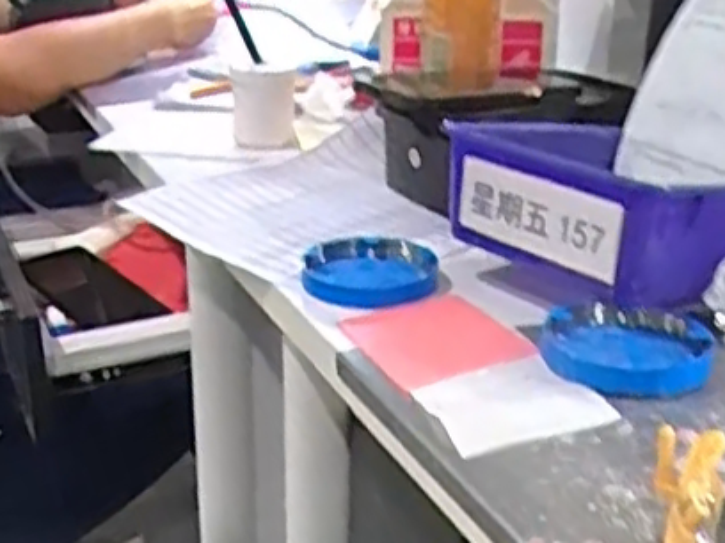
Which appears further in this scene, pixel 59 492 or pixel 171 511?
pixel 171 511

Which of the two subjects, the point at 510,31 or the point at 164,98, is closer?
the point at 510,31

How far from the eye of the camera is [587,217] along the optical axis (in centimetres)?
50.7

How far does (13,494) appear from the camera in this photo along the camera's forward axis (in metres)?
1.29

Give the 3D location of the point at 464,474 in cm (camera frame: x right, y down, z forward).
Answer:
(4.1, 8.2, 41.2)

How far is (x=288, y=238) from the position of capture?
667 mm

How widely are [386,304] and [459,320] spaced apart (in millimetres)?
46

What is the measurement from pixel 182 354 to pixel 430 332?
36.1cm

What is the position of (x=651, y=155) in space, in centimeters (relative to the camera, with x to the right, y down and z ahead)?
(19.2, -7.7, 67.4)

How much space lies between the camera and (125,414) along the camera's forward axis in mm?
1237

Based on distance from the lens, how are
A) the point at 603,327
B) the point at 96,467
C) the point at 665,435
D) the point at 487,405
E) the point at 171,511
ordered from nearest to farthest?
the point at 665,435 < the point at 487,405 < the point at 603,327 < the point at 96,467 < the point at 171,511

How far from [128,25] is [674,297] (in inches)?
32.94

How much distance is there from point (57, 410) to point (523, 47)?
0.70 metres

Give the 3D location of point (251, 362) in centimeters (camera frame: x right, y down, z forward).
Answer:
(-9.0, 7.5, 83.0)

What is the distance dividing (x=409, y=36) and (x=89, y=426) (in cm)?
64.5

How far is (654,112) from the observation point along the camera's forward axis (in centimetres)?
67.6

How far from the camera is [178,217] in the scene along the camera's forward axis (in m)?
0.72

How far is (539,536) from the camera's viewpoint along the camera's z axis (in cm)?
36.7

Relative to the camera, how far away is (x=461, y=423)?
1.424 ft

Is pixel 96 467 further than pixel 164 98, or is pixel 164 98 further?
pixel 96 467

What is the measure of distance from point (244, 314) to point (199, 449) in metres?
0.21

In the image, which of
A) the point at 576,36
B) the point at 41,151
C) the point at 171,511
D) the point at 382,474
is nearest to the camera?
the point at 382,474

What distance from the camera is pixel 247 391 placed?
2.838 ft
